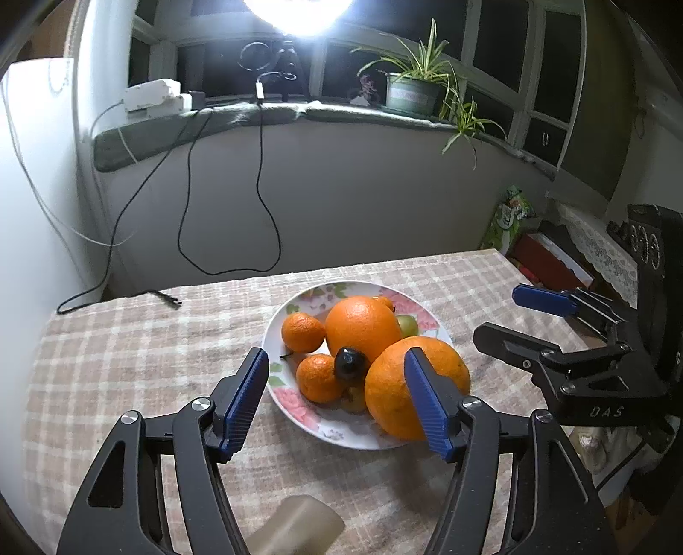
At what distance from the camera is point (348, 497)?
15.0 centimetres

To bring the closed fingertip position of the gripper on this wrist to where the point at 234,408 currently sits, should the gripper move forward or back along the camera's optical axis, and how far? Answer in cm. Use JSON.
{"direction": "back", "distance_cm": 5.4}

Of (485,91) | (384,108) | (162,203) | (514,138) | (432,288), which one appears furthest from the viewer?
(514,138)

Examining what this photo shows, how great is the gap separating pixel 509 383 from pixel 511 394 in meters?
0.016

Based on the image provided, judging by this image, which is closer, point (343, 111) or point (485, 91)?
point (343, 111)

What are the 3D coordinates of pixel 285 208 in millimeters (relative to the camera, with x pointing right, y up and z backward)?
(-112, 165, -551)

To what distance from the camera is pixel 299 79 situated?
1.531ft

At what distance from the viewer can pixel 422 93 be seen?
0.498 m

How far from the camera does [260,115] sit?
395mm

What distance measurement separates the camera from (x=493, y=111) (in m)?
1.320

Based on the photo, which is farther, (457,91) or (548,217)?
(548,217)

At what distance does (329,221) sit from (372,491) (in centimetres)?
55.6

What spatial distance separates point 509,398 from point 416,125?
0.573 meters

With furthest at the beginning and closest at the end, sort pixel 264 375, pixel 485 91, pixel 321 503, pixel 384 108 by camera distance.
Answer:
pixel 485 91 > pixel 384 108 > pixel 321 503 > pixel 264 375

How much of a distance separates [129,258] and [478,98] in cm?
198.5

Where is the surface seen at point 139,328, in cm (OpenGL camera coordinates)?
(-22.6, -5.1, -23.6)

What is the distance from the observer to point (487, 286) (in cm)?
37.3

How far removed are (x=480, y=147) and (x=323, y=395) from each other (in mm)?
765

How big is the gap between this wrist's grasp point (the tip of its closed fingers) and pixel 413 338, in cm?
6.7

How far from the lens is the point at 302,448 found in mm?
180

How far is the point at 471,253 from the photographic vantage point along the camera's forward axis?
1.460ft

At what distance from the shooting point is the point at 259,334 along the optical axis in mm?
262

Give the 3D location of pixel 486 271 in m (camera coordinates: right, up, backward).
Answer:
(0.260, 0.022, -0.405)

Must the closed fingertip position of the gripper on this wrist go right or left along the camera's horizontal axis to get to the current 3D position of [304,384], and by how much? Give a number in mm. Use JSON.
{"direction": "left", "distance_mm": 25}

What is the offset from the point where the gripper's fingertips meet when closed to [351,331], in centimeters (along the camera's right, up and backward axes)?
(1.1, -0.2, -7.3)

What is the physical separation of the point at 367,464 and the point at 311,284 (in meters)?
0.220

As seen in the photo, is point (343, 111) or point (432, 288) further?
point (343, 111)
